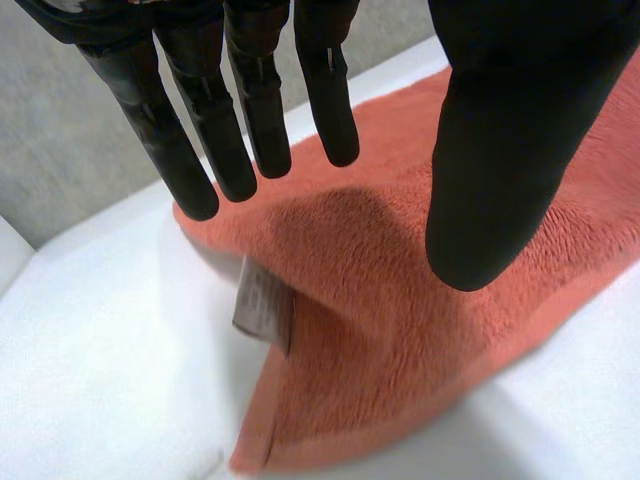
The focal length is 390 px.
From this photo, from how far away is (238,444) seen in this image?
6.04 inches

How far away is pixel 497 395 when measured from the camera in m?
0.130

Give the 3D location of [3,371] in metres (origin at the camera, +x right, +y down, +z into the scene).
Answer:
(-0.240, 0.097, 0.294)

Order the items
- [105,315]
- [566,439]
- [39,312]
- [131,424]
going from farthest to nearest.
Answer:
[39,312]
[105,315]
[131,424]
[566,439]

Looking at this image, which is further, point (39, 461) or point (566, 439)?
point (39, 461)

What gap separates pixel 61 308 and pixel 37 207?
1.142ft

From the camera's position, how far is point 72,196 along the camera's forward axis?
617 mm

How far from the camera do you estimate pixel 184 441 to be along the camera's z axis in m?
0.166

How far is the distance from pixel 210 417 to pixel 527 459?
0.406 ft

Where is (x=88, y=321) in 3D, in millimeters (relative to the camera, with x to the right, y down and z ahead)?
(-180, 61, 301)

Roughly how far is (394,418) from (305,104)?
0.605 m

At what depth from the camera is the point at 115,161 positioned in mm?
617

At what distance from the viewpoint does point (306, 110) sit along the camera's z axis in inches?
24.69

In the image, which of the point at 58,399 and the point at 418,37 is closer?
the point at 58,399

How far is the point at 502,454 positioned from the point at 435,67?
1.717ft

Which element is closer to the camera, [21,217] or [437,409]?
[437,409]

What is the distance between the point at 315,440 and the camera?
0.456 ft

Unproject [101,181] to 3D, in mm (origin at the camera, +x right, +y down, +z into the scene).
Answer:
(-350, -99, 622)

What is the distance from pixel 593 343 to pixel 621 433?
0.031 m

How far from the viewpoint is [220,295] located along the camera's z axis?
247mm

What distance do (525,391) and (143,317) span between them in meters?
0.236

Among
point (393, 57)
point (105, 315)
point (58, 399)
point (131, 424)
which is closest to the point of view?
point (131, 424)

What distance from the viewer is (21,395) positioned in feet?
0.827
